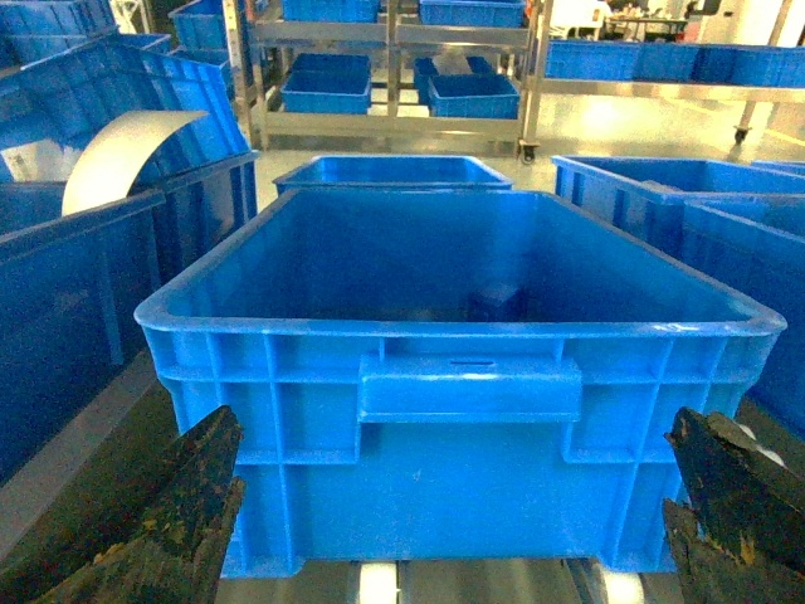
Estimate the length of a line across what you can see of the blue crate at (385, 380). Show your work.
Real size ≈ 29.1 cm
Edge pixels: (165, 384), (757, 375)
Apparent size = √((757 - 165)² + (384 - 375)²) = 592 px
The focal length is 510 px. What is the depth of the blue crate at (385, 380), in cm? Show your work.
Depth = focal length × real size / apparent size = 510 × 29.1 / 592 = 25.1 cm
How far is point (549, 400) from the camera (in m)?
0.233
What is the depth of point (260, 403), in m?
0.248
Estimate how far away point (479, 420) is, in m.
0.234
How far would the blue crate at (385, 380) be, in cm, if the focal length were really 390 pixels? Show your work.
Depth = focal length × real size / apparent size = 390 × 29.1 / 592 = 19.2 cm
